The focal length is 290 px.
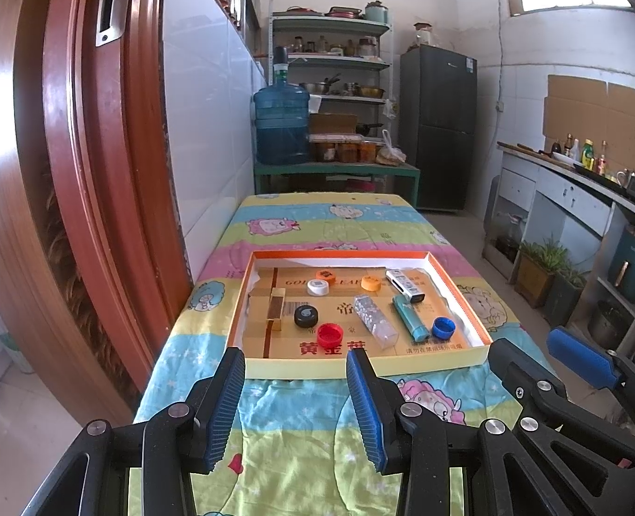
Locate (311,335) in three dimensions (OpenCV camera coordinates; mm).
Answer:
(-7, 92, 337)

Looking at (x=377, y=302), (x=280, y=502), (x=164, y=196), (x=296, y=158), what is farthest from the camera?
(x=296, y=158)

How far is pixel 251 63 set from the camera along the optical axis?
112.1 cm

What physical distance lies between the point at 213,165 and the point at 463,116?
231.1 centimetres

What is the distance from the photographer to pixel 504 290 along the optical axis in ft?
4.480

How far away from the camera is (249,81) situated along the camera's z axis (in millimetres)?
1084

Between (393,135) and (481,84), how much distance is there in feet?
3.449

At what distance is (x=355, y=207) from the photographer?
78.1 centimetres

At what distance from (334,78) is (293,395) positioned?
258.9 centimetres

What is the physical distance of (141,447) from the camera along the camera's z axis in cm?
5.7

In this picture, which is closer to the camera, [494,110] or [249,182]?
[249,182]

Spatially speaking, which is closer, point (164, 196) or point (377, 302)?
point (164, 196)

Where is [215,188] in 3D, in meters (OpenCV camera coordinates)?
(-0.221, -0.155, 0.592)

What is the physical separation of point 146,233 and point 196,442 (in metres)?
0.308

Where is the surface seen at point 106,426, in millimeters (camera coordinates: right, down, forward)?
(-61, 49, 56)

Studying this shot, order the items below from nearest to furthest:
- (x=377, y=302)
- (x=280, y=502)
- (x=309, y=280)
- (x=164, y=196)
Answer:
(x=280, y=502)
(x=164, y=196)
(x=377, y=302)
(x=309, y=280)

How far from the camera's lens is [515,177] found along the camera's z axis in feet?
4.313

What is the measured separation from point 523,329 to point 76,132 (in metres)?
0.650

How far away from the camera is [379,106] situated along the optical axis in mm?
2293

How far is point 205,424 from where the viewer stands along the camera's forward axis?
67 mm

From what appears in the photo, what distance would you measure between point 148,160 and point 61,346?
1.420ft

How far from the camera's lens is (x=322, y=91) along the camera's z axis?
6.978 ft

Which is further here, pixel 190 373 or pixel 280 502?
pixel 190 373
